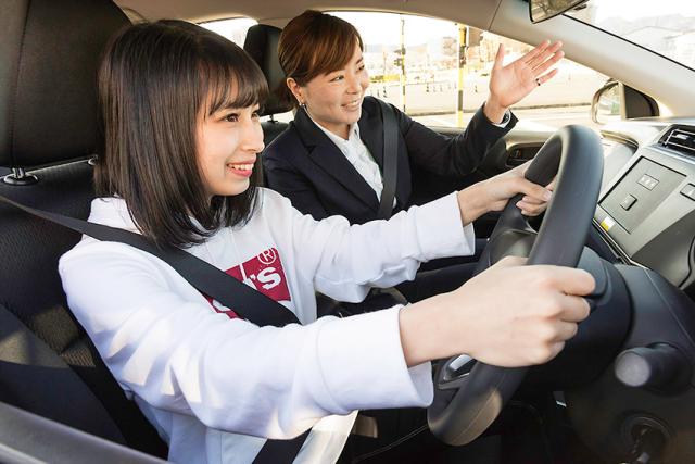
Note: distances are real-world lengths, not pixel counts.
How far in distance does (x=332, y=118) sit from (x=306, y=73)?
16 cm

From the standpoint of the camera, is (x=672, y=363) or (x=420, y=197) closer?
(x=672, y=363)

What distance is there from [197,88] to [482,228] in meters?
1.37

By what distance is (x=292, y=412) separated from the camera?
0.58 meters

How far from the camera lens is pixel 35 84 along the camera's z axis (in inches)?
32.7

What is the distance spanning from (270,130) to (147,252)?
1465 millimetres

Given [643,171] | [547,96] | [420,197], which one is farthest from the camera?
[547,96]

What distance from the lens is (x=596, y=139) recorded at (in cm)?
72

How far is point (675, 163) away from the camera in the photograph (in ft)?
3.84

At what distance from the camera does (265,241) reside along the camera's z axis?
1046mm

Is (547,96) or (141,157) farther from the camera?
(547,96)

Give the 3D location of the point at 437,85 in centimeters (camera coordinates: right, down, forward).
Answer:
(102, -168, 598)

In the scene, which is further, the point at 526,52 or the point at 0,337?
the point at 526,52

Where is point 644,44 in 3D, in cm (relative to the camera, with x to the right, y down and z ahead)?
(87, -55, 154)

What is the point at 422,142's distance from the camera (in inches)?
74.3

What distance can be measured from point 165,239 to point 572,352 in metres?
0.66

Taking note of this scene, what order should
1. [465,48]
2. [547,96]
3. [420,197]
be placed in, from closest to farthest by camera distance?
[420,197] → [465,48] → [547,96]

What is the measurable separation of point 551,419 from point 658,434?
35cm

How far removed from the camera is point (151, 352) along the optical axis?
647 millimetres

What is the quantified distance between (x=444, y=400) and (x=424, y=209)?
0.42m

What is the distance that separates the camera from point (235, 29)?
225cm

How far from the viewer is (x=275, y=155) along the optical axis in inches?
63.8

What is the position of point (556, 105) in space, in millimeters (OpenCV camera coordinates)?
(2699, -1627, 6758)
